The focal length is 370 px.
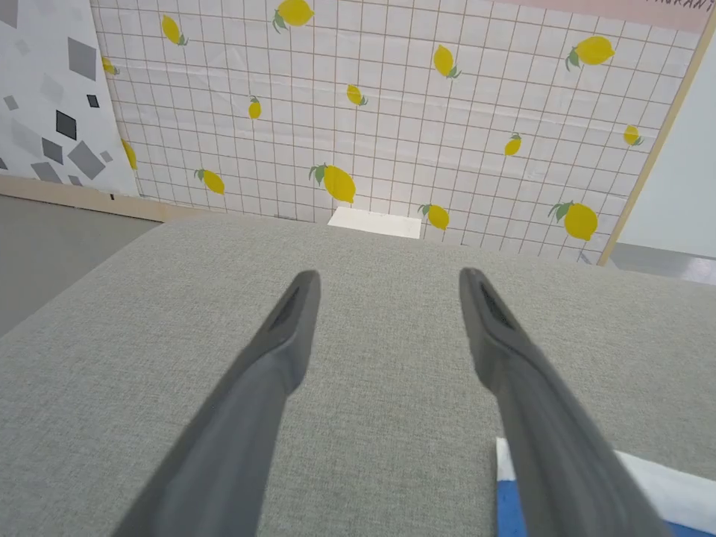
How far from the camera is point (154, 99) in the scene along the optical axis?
883mm

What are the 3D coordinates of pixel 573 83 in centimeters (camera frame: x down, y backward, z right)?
(-37.1, -69.4, 43.1)

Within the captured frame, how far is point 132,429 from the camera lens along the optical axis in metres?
0.21

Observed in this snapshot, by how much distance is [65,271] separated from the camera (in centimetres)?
92.9

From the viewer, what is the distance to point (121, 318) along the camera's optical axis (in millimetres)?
294

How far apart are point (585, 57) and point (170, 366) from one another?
2.778 ft

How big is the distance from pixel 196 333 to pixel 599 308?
1.117ft

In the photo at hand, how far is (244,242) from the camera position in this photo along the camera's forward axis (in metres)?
0.40

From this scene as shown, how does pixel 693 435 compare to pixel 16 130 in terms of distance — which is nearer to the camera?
pixel 693 435

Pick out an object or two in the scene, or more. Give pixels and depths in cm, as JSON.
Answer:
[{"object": "lemon-print panel", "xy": [384, 112], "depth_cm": 80.0}]

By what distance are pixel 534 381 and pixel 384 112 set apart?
2.670ft

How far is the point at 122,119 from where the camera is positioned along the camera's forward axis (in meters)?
0.93

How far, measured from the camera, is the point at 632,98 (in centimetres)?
68.6

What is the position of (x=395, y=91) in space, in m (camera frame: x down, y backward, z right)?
(-0.381, -0.770, 0.080)

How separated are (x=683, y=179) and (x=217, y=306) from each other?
3.888 ft

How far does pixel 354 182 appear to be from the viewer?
90.7 centimetres

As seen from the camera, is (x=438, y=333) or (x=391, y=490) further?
(x=438, y=333)

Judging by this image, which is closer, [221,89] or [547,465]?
[547,465]
